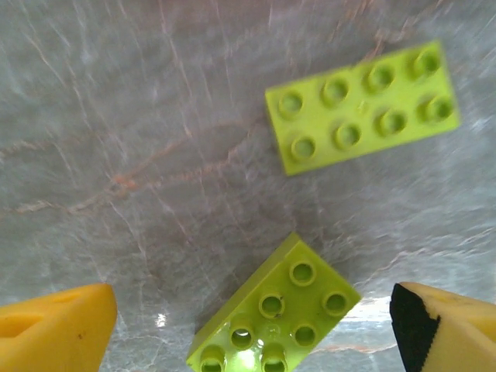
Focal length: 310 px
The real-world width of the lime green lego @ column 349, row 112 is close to 1.2 inches.
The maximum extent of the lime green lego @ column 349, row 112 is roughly 2.5 inches.
